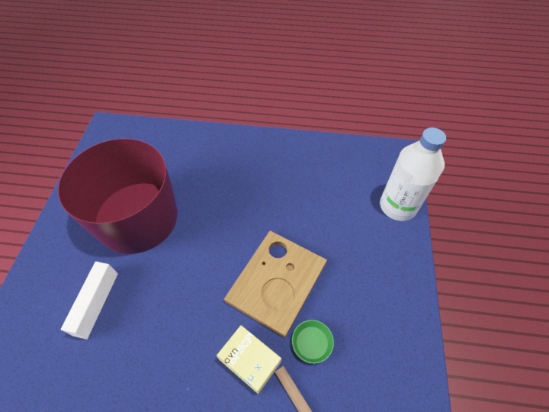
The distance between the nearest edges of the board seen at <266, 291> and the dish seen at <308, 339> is 0.8 centimeters.
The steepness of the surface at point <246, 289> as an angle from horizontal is 0°.
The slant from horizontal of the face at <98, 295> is 89°.
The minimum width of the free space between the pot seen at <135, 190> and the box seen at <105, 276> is 3.0 centimeters.
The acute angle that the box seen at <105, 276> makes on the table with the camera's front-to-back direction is 13°.
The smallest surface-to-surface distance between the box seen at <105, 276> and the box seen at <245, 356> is 18.9 centimeters.
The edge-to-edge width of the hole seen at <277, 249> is 2.9 centimeters.
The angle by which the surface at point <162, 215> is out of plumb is 4°.
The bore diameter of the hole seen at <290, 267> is 1.3 centimeters.
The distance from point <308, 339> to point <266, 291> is 9.1 centimeters.
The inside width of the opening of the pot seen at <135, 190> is 14.8 centimeters.
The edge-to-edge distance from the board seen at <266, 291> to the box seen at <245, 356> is 2.1 centimeters.
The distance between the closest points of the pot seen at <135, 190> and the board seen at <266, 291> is 14.0 centimeters.
